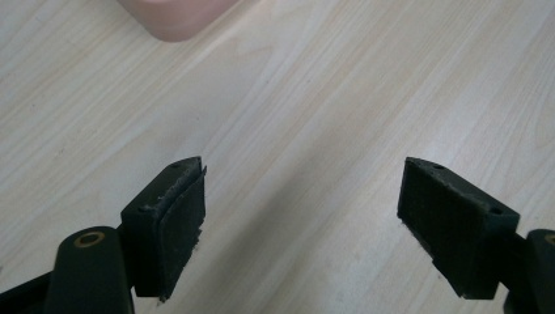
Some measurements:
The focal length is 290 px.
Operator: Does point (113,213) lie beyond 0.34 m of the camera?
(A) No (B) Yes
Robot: A
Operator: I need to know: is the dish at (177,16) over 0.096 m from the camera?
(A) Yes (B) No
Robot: A
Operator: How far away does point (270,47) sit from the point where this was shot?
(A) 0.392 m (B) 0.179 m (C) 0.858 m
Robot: B
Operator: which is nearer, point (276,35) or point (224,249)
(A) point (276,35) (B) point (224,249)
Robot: B
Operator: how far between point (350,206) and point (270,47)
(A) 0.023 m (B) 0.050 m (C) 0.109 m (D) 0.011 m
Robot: C
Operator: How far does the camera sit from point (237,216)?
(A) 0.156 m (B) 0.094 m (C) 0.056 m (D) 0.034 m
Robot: A
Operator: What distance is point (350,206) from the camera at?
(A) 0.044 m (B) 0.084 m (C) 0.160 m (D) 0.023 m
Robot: C
